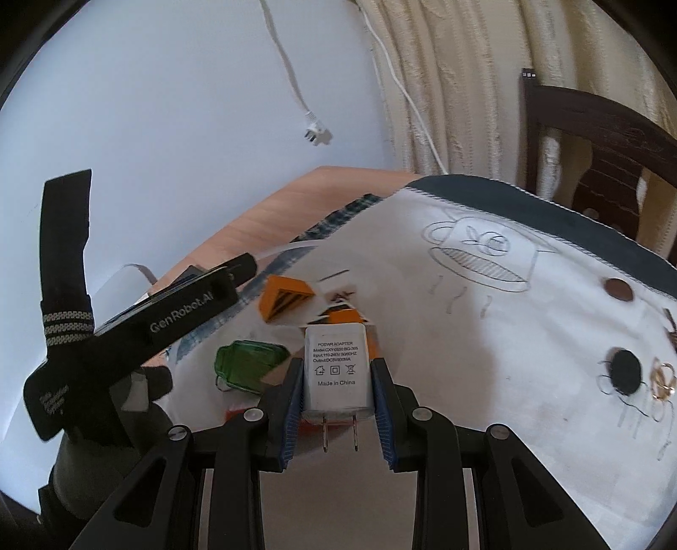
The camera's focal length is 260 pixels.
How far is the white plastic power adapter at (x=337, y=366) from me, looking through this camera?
10.8 centimeters
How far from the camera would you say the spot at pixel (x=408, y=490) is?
12.4 centimeters
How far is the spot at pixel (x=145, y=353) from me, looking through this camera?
8.1 centimeters
